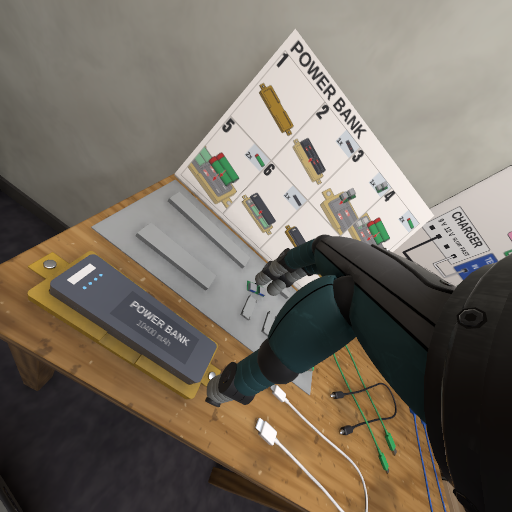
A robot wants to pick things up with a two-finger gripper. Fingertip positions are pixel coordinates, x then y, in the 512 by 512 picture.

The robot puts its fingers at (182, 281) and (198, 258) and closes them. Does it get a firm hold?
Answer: Yes

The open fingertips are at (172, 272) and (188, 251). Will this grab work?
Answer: Yes

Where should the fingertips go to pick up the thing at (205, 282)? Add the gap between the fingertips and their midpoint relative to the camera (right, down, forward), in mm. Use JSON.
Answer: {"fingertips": [[167, 270], [187, 248]], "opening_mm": 51, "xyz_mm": [-113, 4, 310]}

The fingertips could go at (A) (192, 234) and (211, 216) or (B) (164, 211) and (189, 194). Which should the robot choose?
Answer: A

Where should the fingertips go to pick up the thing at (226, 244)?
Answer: [[200, 243], [220, 222]]

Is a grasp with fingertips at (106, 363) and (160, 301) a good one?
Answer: Yes

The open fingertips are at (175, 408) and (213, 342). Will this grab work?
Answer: No

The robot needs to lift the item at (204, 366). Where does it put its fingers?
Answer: [[99, 361], [162, 300]]

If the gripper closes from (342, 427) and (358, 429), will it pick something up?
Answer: No

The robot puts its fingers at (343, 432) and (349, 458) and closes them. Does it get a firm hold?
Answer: No

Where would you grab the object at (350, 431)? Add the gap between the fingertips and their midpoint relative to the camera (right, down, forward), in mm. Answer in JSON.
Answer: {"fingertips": [[348, 417], [353, 437]], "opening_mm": 27, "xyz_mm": [166, 298, 374]}

